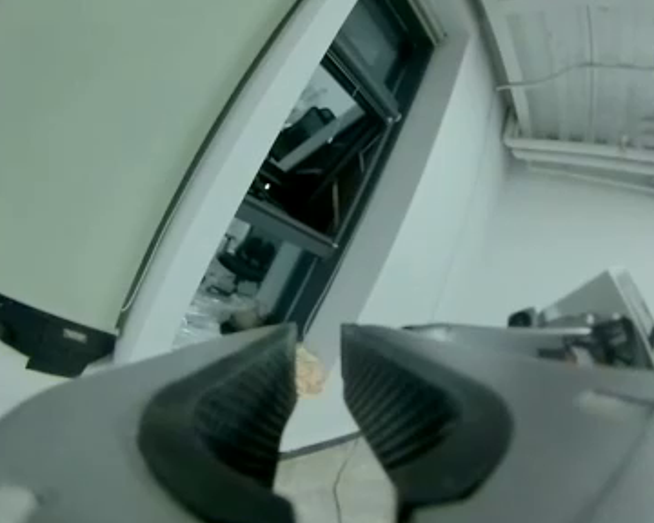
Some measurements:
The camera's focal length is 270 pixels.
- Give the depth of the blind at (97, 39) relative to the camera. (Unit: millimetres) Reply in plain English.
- In this image, the depth of the blind at (97, 39) is roughly 359 mm.
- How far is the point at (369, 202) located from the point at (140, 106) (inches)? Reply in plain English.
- A string stretched from the point at (369, 202) to the point at (140, 106) would measure 41.1 in.
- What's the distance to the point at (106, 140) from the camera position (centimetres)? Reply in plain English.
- The point at (106, 140) lies at roughly 48.4 cm from the camera.
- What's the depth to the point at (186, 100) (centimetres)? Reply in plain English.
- In camera coordinates, the point at (186, 100) has a depth of 56.8 cm.
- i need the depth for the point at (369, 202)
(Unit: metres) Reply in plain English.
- The distance between the lens and the point at (369, 202) is 1.300 m.
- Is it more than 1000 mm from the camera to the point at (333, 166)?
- yes
